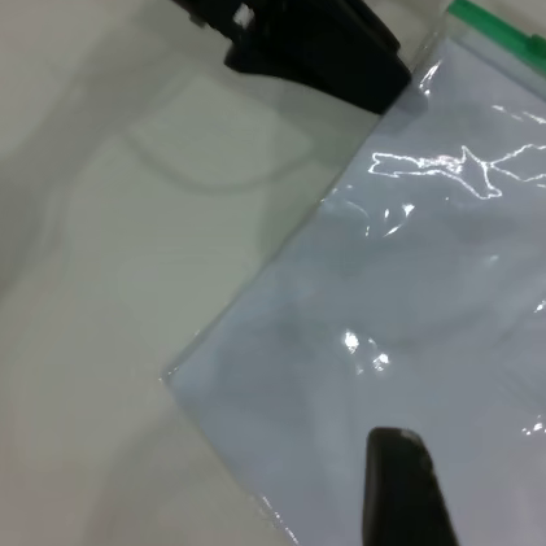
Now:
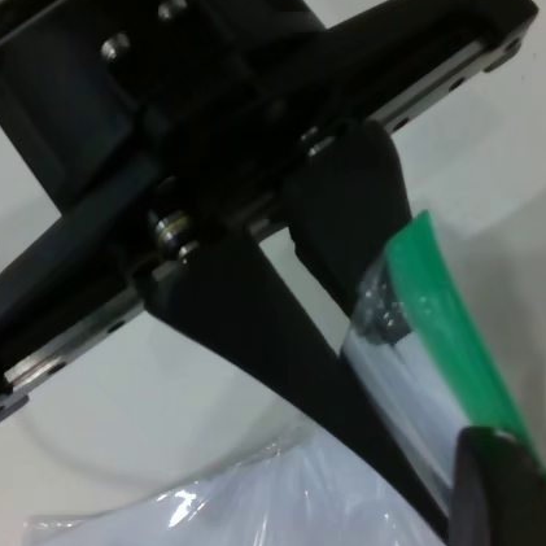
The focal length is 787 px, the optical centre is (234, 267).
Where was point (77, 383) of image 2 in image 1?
[159, 252]
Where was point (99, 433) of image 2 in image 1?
[193, 275]
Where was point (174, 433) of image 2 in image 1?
[249, 256]
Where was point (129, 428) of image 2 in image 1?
[214, 265]
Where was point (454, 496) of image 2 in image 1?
on the gripper
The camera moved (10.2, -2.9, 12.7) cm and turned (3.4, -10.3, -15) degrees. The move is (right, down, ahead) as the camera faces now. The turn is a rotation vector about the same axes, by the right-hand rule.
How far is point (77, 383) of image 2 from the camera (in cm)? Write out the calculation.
Same point in image 1: (159, 252)
Lens distortion: small
Without the rotation = (159, 252) rotated by (-3.4, 10.3, 15) degrees = (300, 298)
Disparity in x = 300 - 77 = 223 px
Pixels from centre = 300 - 234 = 66 px
Depth = (focal length * move right - pixels from centre * move ahead) / disparity = (787 * 10.2 - 66 * 12.7) / 223 = (8027.4 - 838.2) / 223 = 7189.2 / 223 = 32.2 cm
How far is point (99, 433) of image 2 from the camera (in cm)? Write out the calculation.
Same point in image 1: (193, 275)
Lens distortion: small
Without the rotation = (193, 275) rotated by (-3.4, 10.3, 15) degrees = (327, 329)
Disparity in x = 327 - 99 = 228 px
Pixels from centre = 327 - 234 = 93 px
Depth = (focal length * move right - pixels from centre * move ahead) / disparity = (787 * 10.2 - 93 * 12.7) / 228 = (8027.4 - 1181.1) / 228 = 6846.3 / 228 = 30.0 cm
